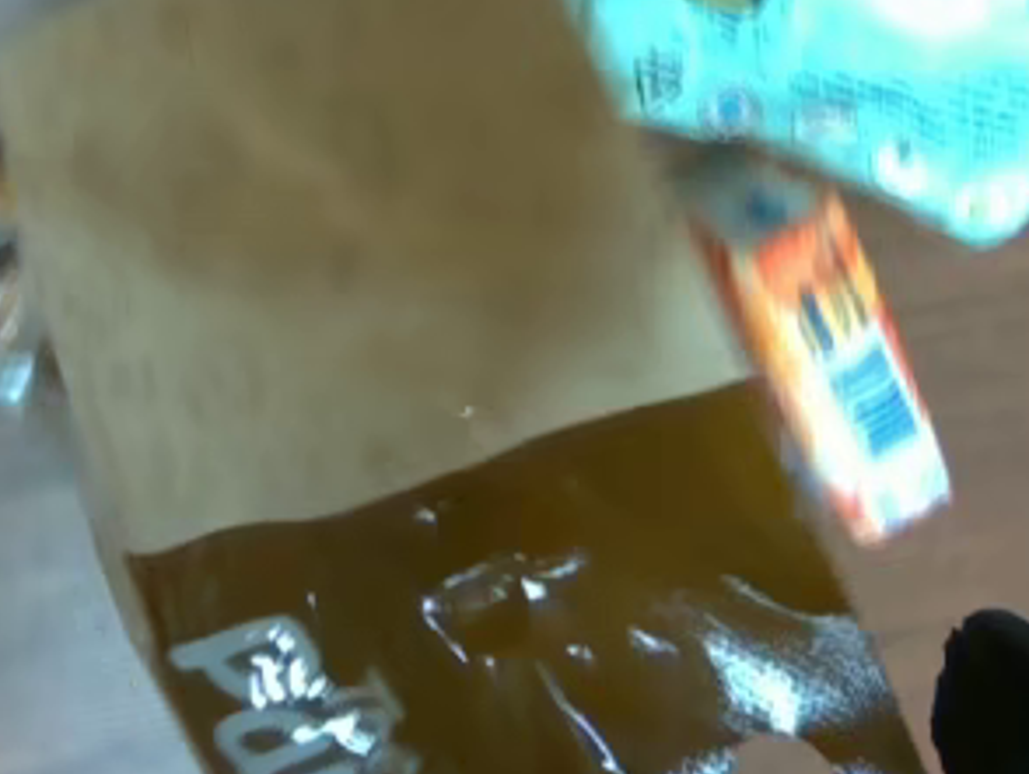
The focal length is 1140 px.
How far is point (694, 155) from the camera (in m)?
0.243
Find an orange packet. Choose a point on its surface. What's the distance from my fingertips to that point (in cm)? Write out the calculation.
Where the fingertips would meet: pixel (397, 664), depth ≈ 9.5 cm
Orange packet: pixel (796, 274), depth ≈ 20.8 cm
Ahead = object depth - fingertip depth = 20.8 - 9.5 = 11.3 cm
Right of the fingertips ≈ 7.3 cm
Down from the fingertips ≈ -3.0 cm
Straight-line distance = √(ahead² + right² + down²) = √(11.3² + 7.3² + (-3.0)²) = 13.8 cm
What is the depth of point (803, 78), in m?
0.225
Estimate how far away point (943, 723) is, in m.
0.096
